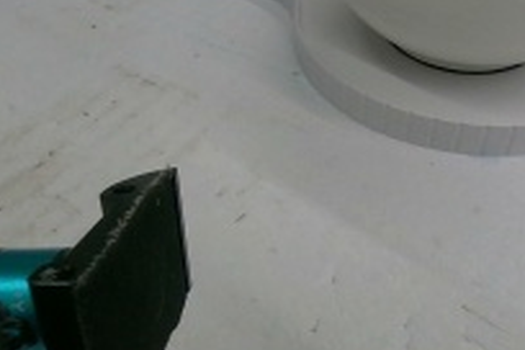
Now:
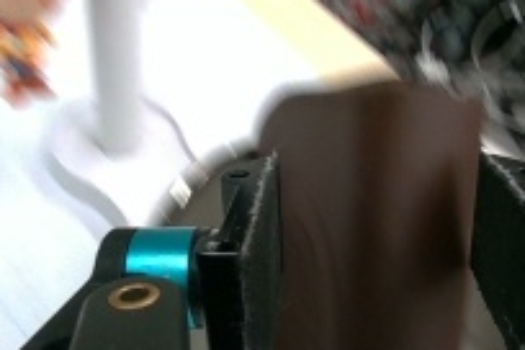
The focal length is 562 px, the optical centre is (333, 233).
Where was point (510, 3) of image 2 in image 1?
out of view
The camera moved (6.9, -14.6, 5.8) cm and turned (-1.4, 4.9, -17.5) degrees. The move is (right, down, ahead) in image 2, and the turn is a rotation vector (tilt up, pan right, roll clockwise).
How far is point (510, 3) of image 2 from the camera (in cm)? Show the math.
Match in image 1: out of view, so can't triangulate
Depth ≈ 142.9 cm
